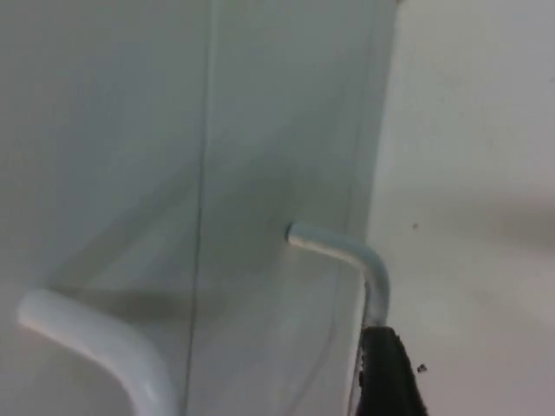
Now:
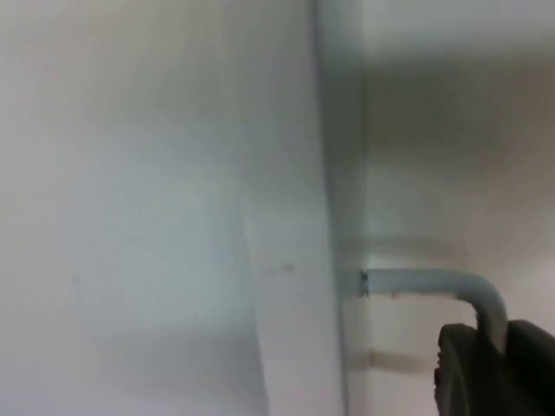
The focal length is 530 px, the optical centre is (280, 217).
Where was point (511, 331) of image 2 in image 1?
on the gripper
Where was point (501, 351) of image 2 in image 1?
on the gripper
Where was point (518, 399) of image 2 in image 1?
on the gripper
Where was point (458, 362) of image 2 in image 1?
on the gripper
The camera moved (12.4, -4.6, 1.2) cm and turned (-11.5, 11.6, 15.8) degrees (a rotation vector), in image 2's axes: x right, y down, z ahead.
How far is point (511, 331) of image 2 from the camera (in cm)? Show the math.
Same point in image 1: it moves with the camera, so can't triangulate
Depth ≈ 11.5 cm
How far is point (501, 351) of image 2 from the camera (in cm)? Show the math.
Same point in image 1: it moves with the camera, so can't triangulate
Depth ≈ 10.9 cm
